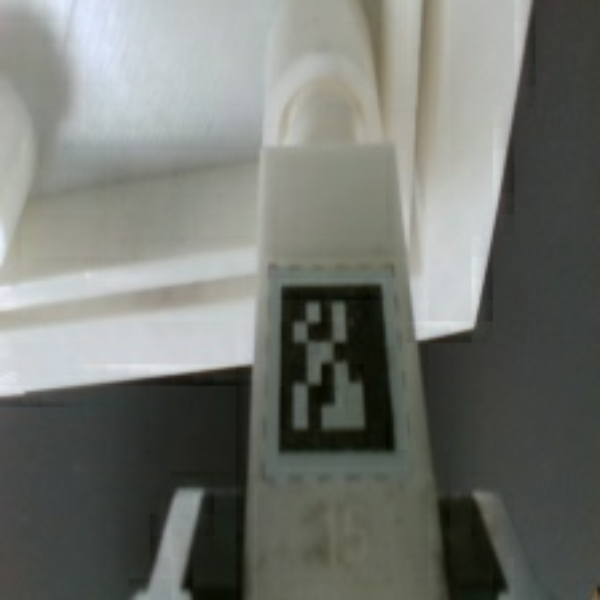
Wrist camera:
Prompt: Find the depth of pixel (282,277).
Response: 8 cm

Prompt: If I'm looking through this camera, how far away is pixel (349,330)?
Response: 8 cm

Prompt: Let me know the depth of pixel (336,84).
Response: 11 cm

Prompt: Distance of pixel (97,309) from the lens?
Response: 15 cm

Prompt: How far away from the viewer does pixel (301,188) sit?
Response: 8 cm

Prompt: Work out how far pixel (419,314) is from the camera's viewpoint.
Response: 15 cm

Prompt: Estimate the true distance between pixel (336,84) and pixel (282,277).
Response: 4 cm

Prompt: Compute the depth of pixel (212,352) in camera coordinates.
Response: 16 cm

